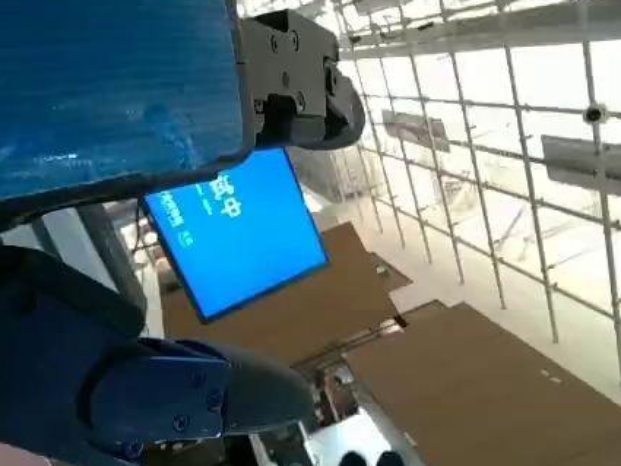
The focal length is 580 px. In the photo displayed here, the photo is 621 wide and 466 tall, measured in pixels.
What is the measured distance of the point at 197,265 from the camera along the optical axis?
1.292 metres

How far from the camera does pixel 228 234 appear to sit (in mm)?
1303

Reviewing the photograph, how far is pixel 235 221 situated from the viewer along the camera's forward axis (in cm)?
130.3

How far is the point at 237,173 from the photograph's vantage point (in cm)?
128.4

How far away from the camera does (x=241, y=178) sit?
129.0 cm

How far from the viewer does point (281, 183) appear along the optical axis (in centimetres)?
132.0

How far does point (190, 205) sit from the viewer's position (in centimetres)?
126.4

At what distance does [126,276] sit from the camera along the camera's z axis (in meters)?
1.209
